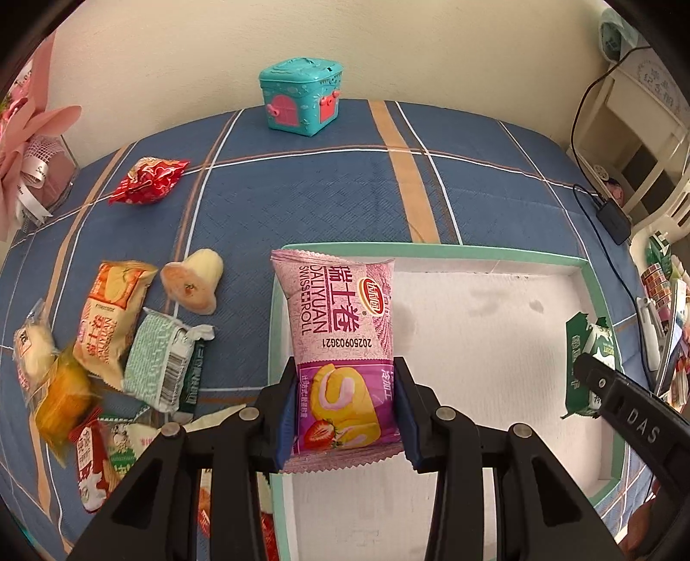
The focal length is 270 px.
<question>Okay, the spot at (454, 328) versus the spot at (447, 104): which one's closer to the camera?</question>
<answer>the spot at (454, 328)</answer>
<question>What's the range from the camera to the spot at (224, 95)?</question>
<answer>12.0 inches</answer>
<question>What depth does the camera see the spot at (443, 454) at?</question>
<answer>2.5 inches</answer>
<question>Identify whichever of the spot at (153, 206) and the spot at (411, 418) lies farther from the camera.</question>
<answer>the spot at (153, 206)</answer>
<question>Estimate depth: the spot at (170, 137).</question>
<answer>10.9 inches</answer>
